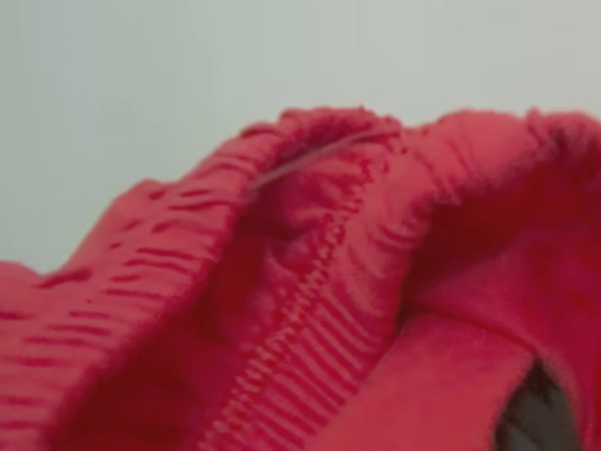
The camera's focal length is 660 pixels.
In terms of distance to the camera, between the point at (575,52) and the point at (77,59) the larger belongs to the point at (77,59).
The point at (19,242) is at a depth of 78.5 cm.
From the camera's viewpoint, the farther of the point at (311,8) and the point at (35,151) is the point at (35,151).
